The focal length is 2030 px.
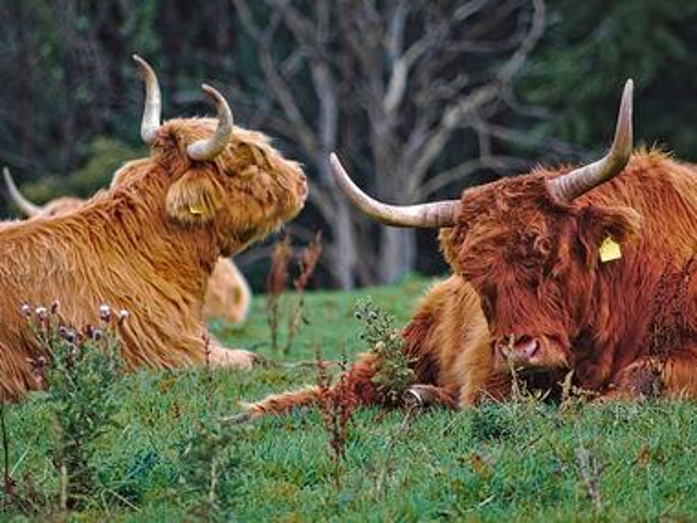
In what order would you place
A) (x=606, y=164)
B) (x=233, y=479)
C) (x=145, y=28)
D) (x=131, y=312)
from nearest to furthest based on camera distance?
1. (x=233, y=479)
2. (x=606, y=164)
3. (x=131, y=312)
4. (x=145, y=28)

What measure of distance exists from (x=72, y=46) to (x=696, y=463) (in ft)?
136

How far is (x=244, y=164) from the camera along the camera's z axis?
12.9 meters

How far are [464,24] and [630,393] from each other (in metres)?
43.6

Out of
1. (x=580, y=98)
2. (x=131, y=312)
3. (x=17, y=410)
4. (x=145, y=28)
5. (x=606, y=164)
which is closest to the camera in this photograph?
(x=606, y=164)

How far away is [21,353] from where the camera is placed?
1127 centimetres

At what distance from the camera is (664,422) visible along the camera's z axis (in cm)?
744

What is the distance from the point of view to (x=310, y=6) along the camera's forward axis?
50.8m

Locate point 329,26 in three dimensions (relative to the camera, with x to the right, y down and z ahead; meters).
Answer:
(-0.49, -5.97, 51.47)

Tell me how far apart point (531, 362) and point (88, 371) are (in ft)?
7.31

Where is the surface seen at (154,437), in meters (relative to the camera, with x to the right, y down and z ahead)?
(-0.81, 0.74, 8.48)

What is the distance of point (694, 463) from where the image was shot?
664 centimetres

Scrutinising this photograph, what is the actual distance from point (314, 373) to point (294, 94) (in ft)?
136

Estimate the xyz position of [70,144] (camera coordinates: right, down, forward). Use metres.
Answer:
(-6.39, -2.70, 46.55)

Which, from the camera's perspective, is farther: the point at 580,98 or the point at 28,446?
the point at 580,98

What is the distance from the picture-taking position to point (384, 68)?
51189mm

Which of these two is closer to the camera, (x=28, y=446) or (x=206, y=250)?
(x=28, y=446)

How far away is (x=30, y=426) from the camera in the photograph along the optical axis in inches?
365

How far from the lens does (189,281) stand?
12.8m

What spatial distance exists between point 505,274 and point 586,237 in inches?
19.2

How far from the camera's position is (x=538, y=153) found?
45445 mm

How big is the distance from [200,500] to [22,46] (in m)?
45.3

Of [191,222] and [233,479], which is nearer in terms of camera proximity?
[233,479]
